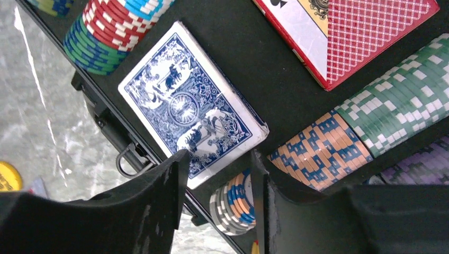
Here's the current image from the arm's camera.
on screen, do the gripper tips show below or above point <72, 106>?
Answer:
below
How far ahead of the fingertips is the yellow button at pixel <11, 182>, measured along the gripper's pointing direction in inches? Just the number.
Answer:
1.8
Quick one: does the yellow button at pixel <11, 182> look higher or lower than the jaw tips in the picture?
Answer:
lower
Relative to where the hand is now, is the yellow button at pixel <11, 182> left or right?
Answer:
left
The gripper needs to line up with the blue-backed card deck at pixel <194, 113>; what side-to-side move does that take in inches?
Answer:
0.6 to the left
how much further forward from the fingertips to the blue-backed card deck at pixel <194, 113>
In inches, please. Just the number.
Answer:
0.7
